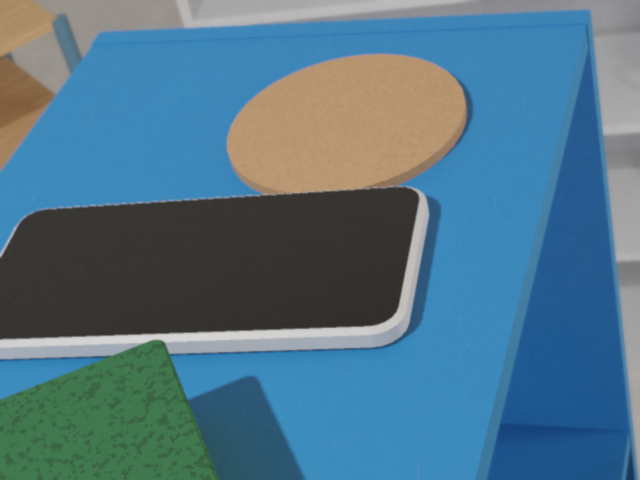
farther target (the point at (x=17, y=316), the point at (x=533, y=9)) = point at (x=533, y=9)
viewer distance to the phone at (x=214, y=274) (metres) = 0.436
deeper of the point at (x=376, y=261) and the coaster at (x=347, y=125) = coaster at (x=347, y=125)
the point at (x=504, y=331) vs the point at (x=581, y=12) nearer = point at (x=504, y=331)
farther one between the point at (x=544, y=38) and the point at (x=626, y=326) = point at (x=626, y=326)
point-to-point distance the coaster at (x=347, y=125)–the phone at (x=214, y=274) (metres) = 0.090
